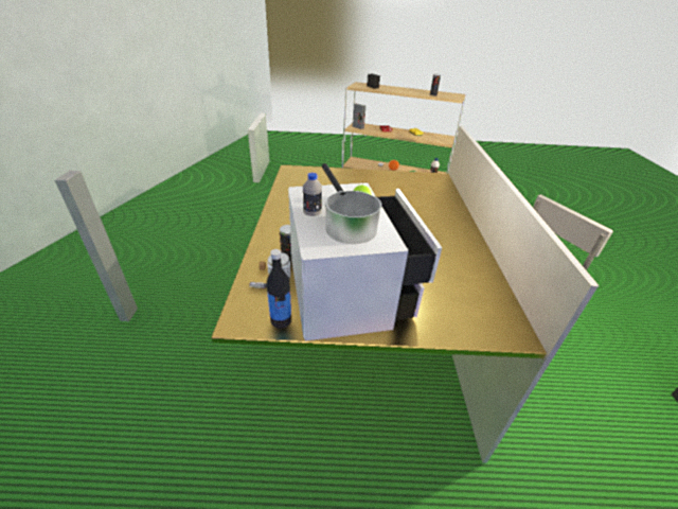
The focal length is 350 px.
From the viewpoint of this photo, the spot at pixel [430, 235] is 1157 millimetres away.
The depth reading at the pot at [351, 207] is 1176 millimetres.
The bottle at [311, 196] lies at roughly 1146 millimetres from the camera.
